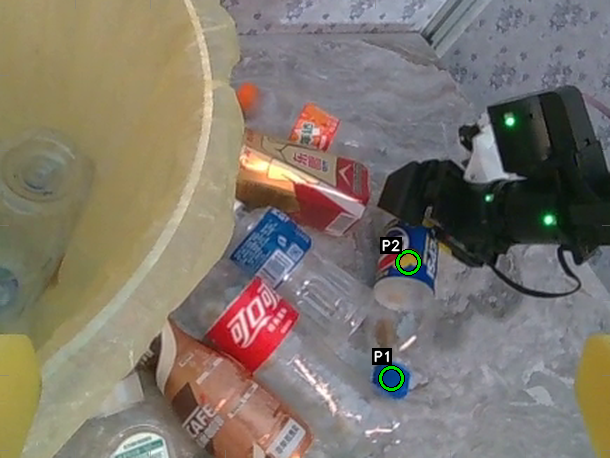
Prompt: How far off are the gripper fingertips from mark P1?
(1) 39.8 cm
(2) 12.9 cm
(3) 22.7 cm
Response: (1)

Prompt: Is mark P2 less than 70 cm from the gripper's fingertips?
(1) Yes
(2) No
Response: (1)

